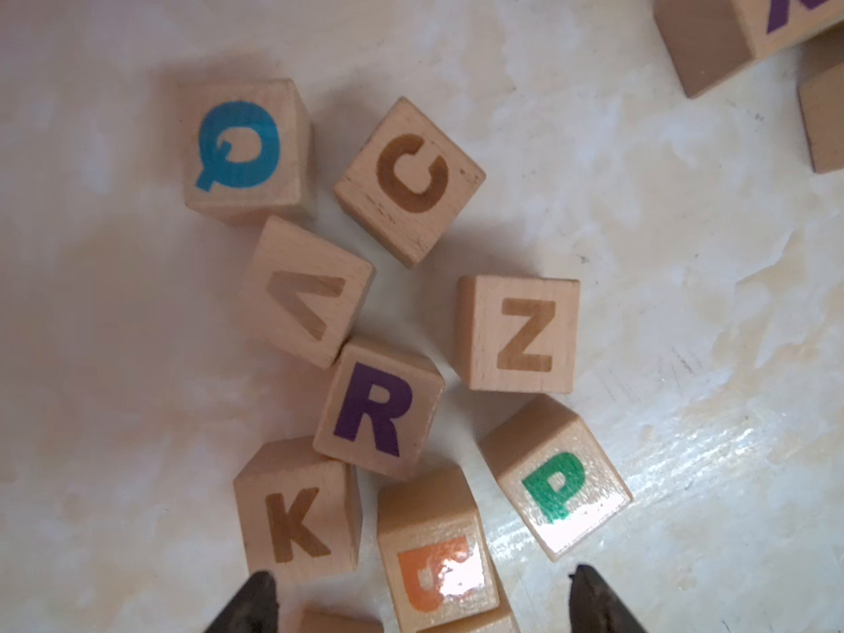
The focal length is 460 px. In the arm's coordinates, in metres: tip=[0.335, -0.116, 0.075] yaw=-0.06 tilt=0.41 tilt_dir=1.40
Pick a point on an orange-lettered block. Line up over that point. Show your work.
Orange-lettered block: pixel (440, 573)
Where the gripper would land: (411, 512)
Gap right in the image ≈ 0.008 m
Gap up in the image ≈ -0.016 m
Image right, in the arm's axes = (cos(yaw), sin(yaw)) = (cos(-0.06), sin(-0.06)) = (0.998, -0.060)
Image up, in the arm's axes = (-sin(yaw), cos(yaw)) = (0.060, 0.998)
Move = gap right × image right + gap up × image up = 0.008 × (0.998, -0.060) + (-0.016) × (0.060, 0.998) = (0.007, -0.016) m
Target = tip + move = (0.335, -0.116) + (0.007, -0.016) = (0.342, -0.132) m
Length of the move = √(0.007² + (-0.016)²) = 0.017 m
Lined up before moving (within 0.02 m)? 0.017 < 0.02, so yes
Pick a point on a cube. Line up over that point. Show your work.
Cube: pixel (554, 470)
Where the gripper would land: (411, 512)
Gap right in the image ≈ 0.040 m
Gap up in the image ≈ 0.011 m
Image right, in the arm's axes = (cos(yaw), sin(yaw)) = (cos(-0.06), sin(-0.06)) = (0.998, -0.060)
Image up, in the arm's axes = (-sin(yaw), cos(yaw)) = (0.060, 0.998)
Move = gap right × image right + gap up × image up = 0.040 × (0.998, -0.060) + 0.011 × (0.060, 0.998) = (0.041, 0.009) m
Target = tip + move = (0.335, -0.116) + (0.041, 0.009) = (0.376, -0.107) m
Length of the move = √(0.041² + 0.009²) = 0.042 m
Lined up before moving (within 0.02 m)? 0.042 ≥ 0.02, so no
